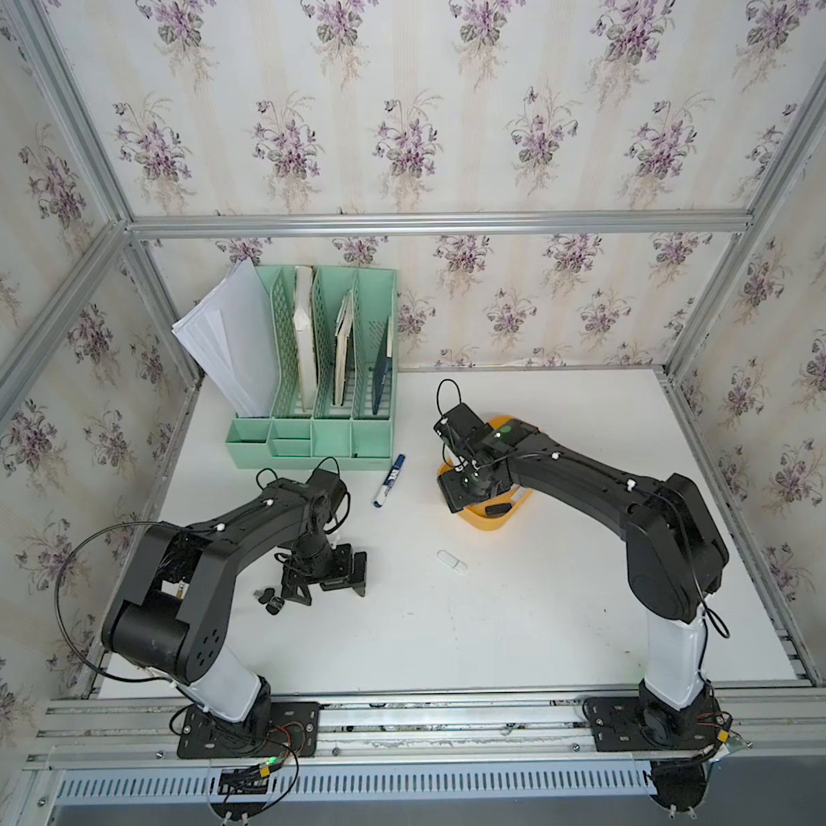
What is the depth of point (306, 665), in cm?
87.0
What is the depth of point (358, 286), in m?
1.071
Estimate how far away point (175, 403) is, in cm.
121.6
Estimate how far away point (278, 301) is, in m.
1.051
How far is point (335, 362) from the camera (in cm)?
104.9
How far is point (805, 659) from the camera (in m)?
0.861
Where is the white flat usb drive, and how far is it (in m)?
(507, 562), 0.923 m
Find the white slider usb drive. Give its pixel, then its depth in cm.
(413, 615), 85.9 cm
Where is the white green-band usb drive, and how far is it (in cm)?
(458, 546), 93.0 cm
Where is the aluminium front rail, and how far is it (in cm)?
(811, 722), 76.9 cm
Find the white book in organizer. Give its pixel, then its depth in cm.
(305, 314), 94.5 cm
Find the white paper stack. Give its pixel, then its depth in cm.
(232, 332), 97.1 cm
